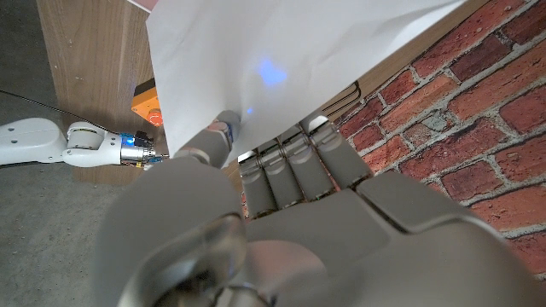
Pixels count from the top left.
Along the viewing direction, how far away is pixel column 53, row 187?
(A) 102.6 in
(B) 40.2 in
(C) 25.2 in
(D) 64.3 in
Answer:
C
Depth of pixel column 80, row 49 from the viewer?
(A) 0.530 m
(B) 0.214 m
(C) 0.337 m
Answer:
C
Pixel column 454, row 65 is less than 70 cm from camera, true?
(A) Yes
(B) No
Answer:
A
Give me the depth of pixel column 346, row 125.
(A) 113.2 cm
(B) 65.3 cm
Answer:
B
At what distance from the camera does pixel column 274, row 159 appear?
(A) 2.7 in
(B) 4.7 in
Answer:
B
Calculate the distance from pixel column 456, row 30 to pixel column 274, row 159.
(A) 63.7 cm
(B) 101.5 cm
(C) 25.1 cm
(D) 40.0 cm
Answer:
A
